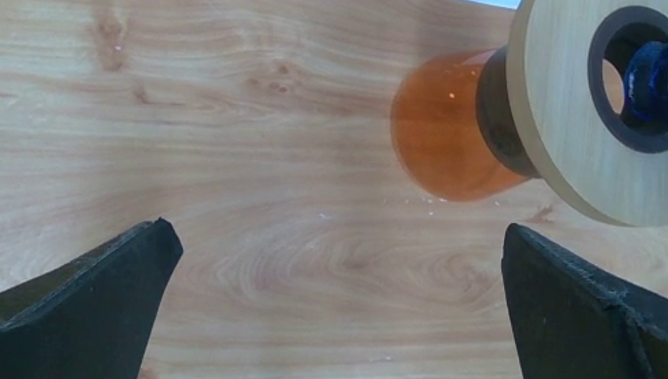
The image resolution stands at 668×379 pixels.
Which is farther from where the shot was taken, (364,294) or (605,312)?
(364,294)

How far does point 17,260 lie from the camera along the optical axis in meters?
0.28

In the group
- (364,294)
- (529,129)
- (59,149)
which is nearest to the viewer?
(529,129)

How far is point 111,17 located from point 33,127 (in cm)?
6.7

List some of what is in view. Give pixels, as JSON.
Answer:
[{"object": "carafe", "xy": [444, 126]}]

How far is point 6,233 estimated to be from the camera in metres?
0.28

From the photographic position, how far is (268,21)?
0.33 m

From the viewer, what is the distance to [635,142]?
23.2cm

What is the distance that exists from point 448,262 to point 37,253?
0.23 meters

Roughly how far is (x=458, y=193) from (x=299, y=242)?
0.10 meters

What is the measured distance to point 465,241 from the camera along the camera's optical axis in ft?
1.20

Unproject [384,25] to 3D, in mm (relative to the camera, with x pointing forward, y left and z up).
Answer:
(353, -31, 99)

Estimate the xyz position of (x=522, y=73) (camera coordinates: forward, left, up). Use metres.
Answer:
(0.217, -0.070, 0.043)

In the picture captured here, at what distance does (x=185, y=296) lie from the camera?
0.996 ft

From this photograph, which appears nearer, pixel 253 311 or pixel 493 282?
pixel 253 311

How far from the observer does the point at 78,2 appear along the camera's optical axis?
0.955ft

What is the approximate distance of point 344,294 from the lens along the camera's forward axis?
0.34m

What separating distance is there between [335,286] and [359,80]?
4.72 inches
